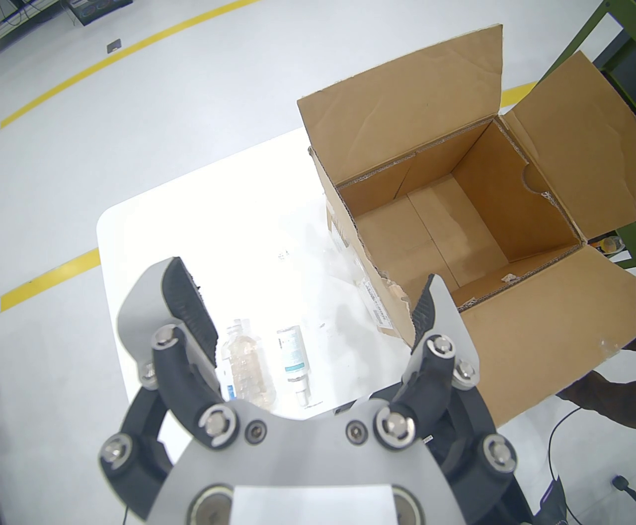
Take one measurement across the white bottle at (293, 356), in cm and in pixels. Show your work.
True size ≈ 14.5 cm
Opposite edges: (287, 327), (305, 406)
Size in pixels = √((305 - 287)² + (406 - 327)²) = 81 px
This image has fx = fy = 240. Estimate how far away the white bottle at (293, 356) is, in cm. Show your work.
Depth = focal length · true size / size in pixels = 240 · 14.5 / 81 = 43.0 cm
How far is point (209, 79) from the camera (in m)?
1.268
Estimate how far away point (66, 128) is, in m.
1.243
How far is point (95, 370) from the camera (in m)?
1.101
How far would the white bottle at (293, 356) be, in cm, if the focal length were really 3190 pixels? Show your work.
Depth = focal length · true size / size in pixels = 3190 · 14.5 / 81 = 571.0 cm
